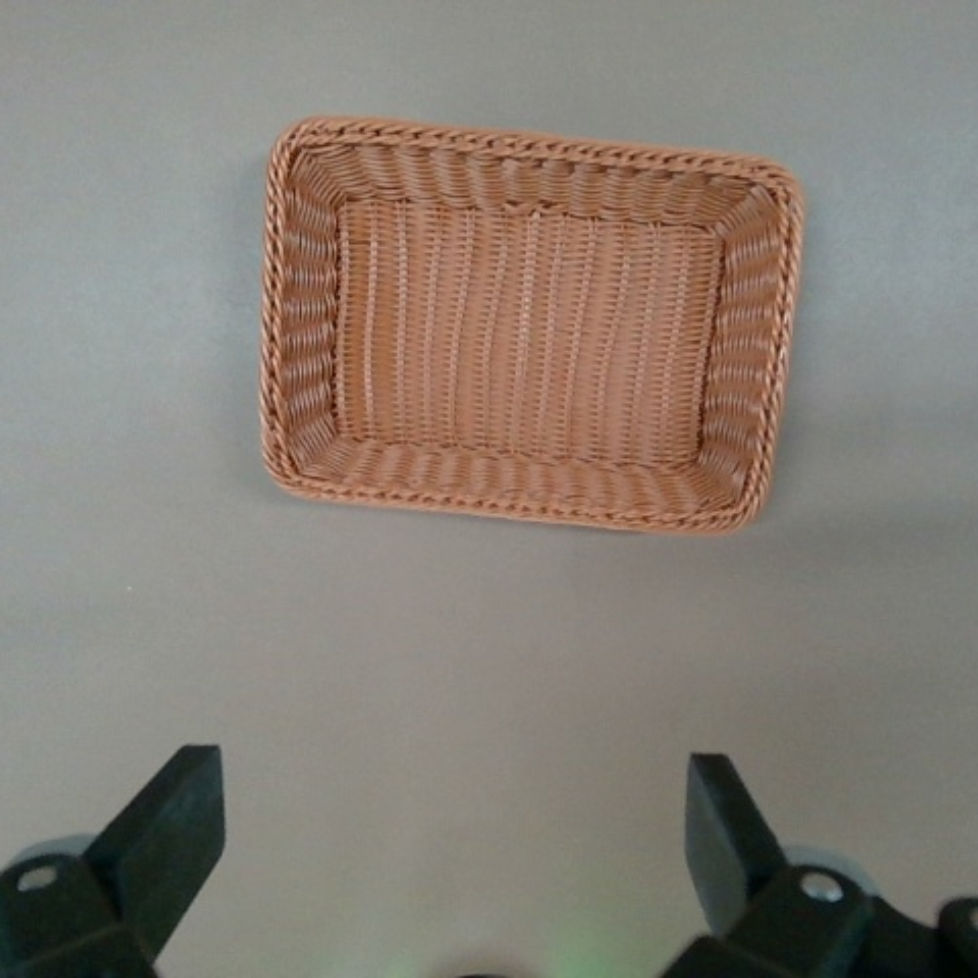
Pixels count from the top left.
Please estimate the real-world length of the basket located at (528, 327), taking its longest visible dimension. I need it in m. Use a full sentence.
The longest side of the basket located at (528, 327) is approximately 0.307 metres.
